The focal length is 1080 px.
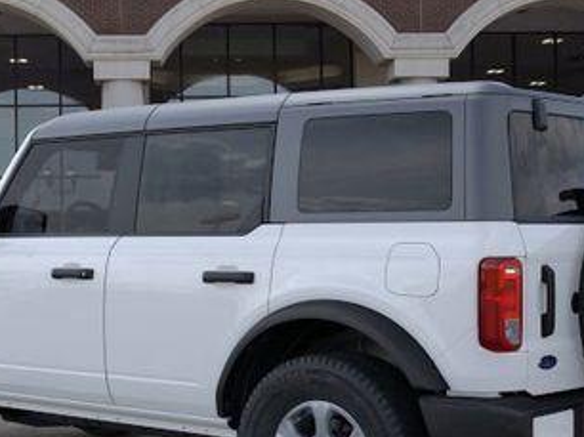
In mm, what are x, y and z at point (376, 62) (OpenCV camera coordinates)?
(1870, -3455, 23907)

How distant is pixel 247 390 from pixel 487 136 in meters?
1.65

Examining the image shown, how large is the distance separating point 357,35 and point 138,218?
18.6 metres

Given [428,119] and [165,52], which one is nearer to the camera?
[428,119]

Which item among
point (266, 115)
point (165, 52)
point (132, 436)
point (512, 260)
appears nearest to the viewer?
point (512, 260)

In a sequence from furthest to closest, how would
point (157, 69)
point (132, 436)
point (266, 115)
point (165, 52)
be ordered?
point (157, 69)
point (165, 52)
point (132, 436)
point (266, 115)

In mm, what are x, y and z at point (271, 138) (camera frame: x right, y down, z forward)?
(-96, -381, 5128)

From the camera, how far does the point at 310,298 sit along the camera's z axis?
186 inches

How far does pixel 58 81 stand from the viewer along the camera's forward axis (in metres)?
30.0

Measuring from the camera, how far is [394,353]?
4443 millimetres

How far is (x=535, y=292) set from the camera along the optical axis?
4418 mm

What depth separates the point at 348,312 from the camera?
15.1 feet

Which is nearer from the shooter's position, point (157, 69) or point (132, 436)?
point (132, 436)

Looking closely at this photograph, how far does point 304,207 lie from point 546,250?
1.10 m

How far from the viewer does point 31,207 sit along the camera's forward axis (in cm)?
590

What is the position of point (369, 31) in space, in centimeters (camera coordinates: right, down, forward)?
(164, -399, 2307)

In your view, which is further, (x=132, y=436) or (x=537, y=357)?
(x=132, y=436)

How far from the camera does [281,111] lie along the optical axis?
202 inches

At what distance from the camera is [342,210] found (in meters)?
4.82

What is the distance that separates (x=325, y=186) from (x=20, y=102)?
2663cm

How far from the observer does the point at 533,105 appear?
470 centimetres

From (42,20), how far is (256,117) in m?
18.6

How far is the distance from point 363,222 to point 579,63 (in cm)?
2867
